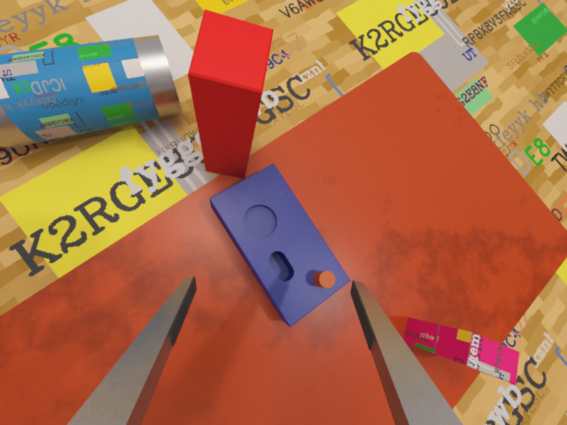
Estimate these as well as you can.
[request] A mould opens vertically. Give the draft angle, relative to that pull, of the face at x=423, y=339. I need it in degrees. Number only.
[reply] 0
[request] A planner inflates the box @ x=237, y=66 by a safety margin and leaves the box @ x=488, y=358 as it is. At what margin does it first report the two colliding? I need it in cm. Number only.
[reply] 16
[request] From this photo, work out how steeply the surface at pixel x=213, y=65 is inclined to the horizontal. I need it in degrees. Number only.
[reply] 0
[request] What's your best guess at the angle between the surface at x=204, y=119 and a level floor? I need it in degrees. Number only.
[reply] 90
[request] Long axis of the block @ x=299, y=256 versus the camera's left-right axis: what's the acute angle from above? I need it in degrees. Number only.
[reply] 56
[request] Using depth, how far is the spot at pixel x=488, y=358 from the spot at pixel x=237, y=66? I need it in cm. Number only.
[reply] 20
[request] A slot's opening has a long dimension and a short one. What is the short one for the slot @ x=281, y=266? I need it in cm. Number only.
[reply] 1
